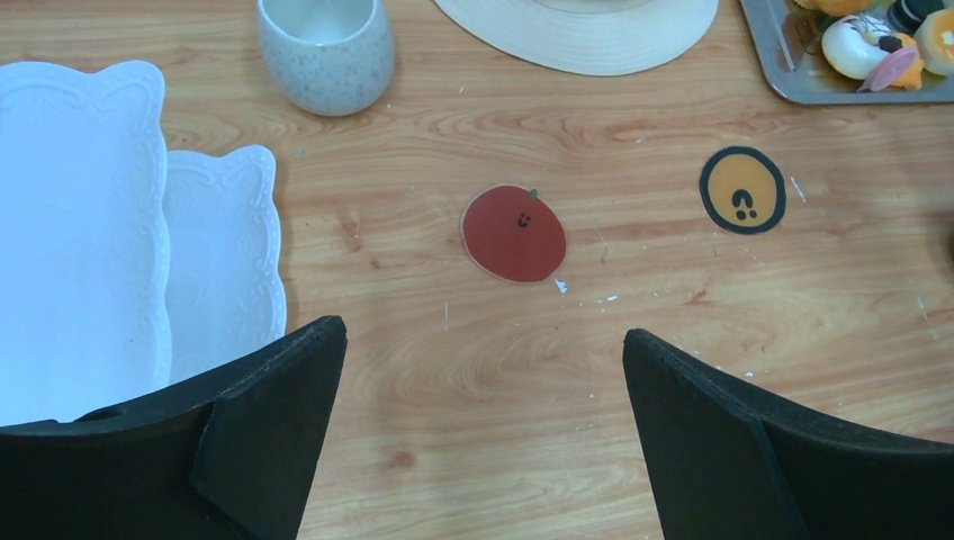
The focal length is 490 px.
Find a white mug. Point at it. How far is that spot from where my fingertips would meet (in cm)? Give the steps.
Where the fingertips would meet: pixel (483, 335), depth ≈ 14.9 cm
White mug: pixel (352, 47), depth ≈ 32.4 cm
Forward = object depth − fingertip depth = 32.4 − 14.9 = 17.5 cm
Right of the fingertips ≈ -8.9 cm
Down from the fingertips ≈ -17.1 cm
Total distance = √(forward² + right² + down²) = √(17.5² + (-8.9)² + (-17.1)²) = 26.0 cm
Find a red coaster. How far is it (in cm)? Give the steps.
Location: (511, 230)
Edge pixels: (479, 196), (547, 277)
Span in the image = √((547 − 479)² + (277 − 196)²) = 106 px
Actual span ≈ 8.5 cm
Depth = focal length × actual span ÷ span in the image = 490 × 8.5 ÷ 106 = 39.3 cm
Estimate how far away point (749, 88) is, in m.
0.471
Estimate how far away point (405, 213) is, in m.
0.381
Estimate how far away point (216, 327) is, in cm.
33.0
